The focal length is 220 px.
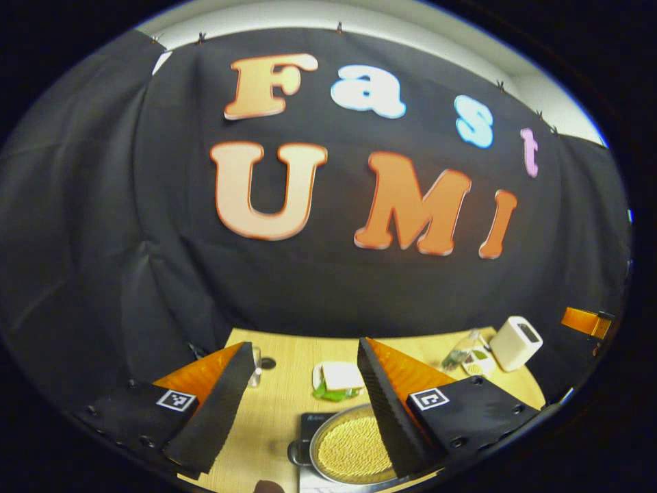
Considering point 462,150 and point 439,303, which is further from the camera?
point 439,303

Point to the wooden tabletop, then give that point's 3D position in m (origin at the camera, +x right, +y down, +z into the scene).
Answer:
(282,400), at (-0.101, 0.445, 0.416)

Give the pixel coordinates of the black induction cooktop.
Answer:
(313, 419)

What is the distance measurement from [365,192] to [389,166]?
0.363ft

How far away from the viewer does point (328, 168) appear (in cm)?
55.8

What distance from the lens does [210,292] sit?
720 millimetres

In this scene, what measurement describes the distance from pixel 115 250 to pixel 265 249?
1.569 ft

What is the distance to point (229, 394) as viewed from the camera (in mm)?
88

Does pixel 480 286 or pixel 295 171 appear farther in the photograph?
pixel 480 286

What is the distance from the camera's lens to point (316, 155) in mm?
543

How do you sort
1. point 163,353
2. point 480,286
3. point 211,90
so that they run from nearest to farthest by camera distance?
point 211,90 → point 163,353 → point 480,286

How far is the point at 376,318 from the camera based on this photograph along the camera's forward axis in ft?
2.40

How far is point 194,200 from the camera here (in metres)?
0.58

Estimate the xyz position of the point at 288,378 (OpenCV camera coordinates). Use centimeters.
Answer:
(-9.9, 41.8, 49.8)

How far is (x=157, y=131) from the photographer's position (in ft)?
1.46

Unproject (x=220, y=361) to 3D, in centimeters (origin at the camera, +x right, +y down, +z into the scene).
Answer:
(-6.7, 8.5, 11.0)

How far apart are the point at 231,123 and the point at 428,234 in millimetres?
698

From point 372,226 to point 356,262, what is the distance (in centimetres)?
13.3

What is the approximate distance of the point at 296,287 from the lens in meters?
0.68
